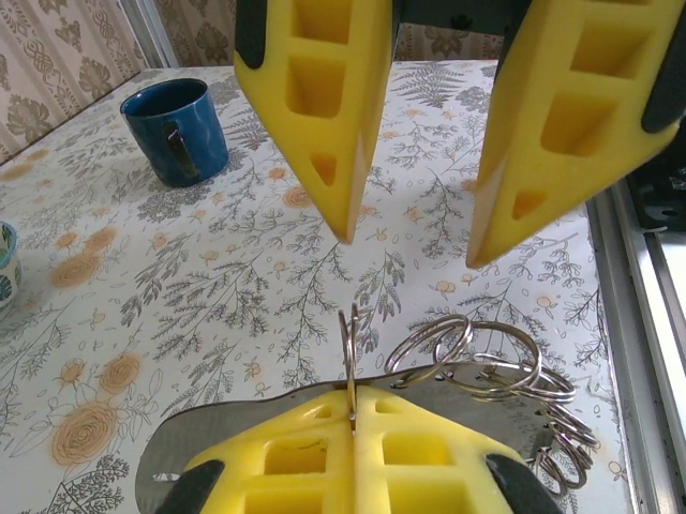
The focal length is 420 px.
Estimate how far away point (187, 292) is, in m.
0.338
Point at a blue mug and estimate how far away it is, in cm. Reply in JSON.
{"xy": [169, 117], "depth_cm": 38.9}
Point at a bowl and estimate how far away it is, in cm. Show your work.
Pixel: (11, 268)
Endpoints: (10, 226), (10, 303)
Size in pixels = 303 − 226 = 77 px
Actual size ≈ 6.3 cm
Distance from the camera = focal length × actual size / size in pixels = 420 × 6.3 / 77 = 34.4 cm
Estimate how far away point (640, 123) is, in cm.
7.0
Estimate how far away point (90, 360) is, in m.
0.302
